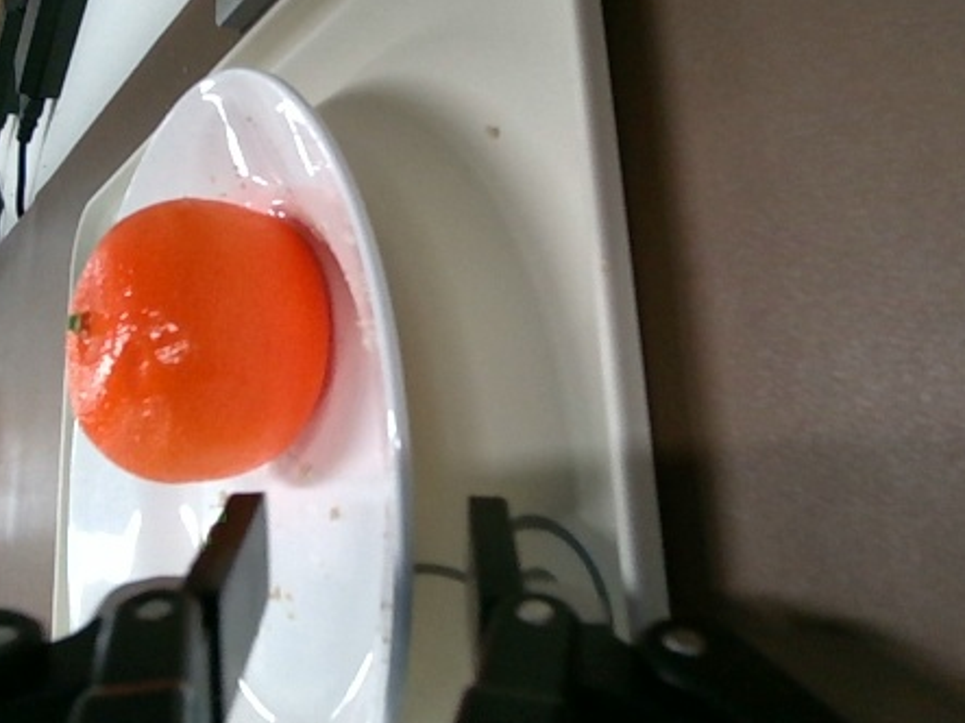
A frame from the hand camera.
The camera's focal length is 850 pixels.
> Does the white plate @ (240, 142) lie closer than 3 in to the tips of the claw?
no
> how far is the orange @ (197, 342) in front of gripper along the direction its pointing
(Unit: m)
0.04
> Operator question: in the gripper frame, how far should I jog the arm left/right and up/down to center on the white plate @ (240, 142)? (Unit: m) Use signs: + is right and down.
(-0.04, -0.08)
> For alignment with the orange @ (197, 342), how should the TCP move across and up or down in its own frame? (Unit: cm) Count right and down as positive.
(-4, -3)
